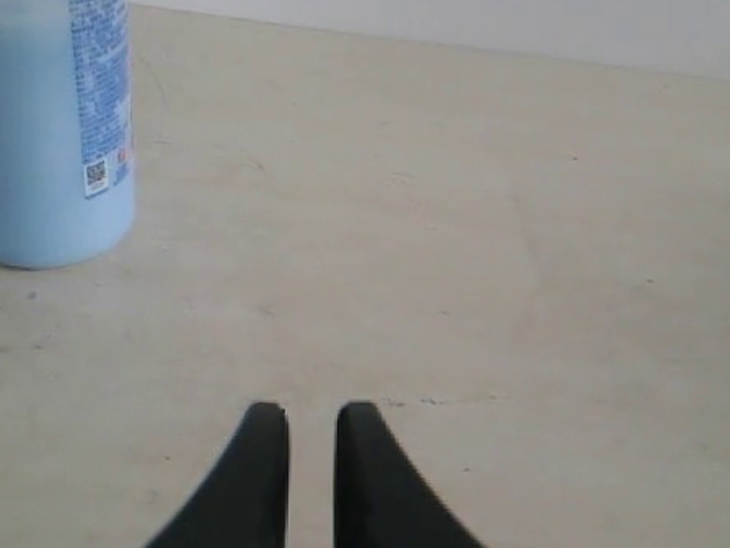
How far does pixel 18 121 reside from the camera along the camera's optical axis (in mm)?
322

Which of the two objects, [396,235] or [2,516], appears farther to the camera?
[396,235]

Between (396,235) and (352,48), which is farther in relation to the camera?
(352,48)

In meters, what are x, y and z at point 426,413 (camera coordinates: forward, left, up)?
(0.342, -0.026, -0.059)

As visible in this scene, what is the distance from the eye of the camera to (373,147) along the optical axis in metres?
0.51

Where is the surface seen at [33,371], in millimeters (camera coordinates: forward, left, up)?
(330, 138, -40)

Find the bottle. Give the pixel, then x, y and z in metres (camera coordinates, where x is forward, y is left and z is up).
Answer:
[20, 129], at (0.325, 0.142, 0.059)

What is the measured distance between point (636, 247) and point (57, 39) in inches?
12.58

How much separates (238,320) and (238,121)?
0.611 ft

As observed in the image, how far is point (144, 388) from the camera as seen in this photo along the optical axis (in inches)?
13.03

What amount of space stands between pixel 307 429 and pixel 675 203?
1.460ft

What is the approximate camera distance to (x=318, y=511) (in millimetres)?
106

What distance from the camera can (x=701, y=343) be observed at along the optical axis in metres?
0.40

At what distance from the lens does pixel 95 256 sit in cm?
38.8

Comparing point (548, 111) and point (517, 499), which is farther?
point (548, 111)

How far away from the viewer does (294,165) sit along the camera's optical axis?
0.48 meters

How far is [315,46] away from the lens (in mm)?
610
